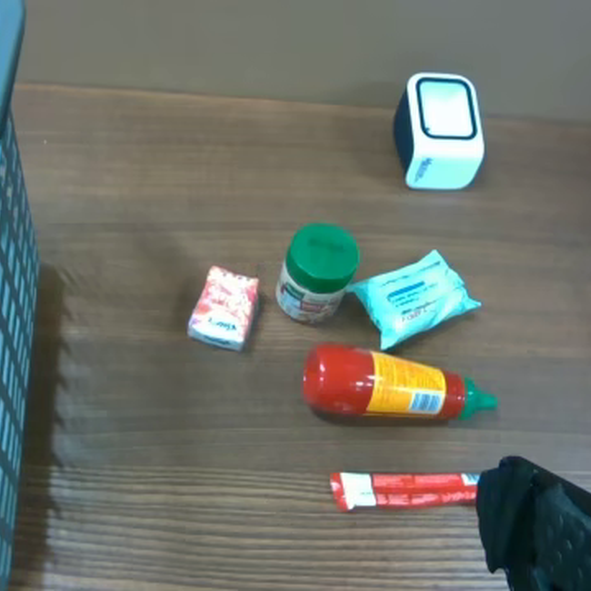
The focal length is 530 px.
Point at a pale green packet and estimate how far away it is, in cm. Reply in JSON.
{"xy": [414, 296], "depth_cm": 54.3}
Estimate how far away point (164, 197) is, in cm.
62.0
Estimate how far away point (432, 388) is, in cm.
47.0
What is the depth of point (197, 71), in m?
0.702
